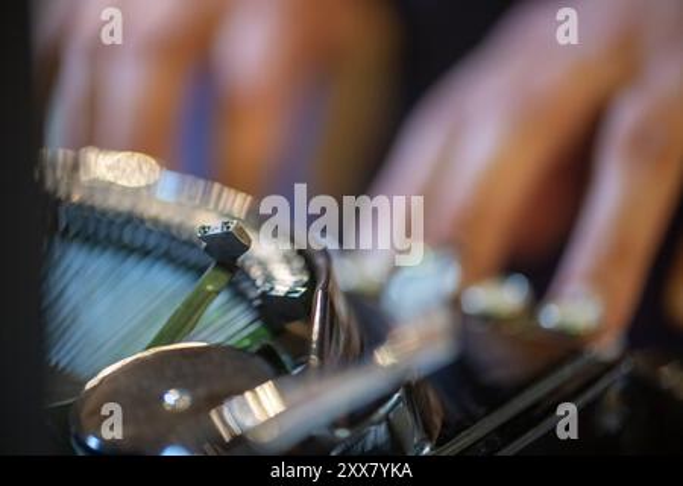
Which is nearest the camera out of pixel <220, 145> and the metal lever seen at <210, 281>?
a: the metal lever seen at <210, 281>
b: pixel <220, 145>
a
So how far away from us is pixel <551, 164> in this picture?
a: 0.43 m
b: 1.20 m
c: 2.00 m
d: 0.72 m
a
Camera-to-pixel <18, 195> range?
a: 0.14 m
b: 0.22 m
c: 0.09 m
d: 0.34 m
d
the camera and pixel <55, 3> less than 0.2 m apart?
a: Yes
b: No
b
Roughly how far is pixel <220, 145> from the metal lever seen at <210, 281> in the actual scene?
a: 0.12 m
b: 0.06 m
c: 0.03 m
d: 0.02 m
a
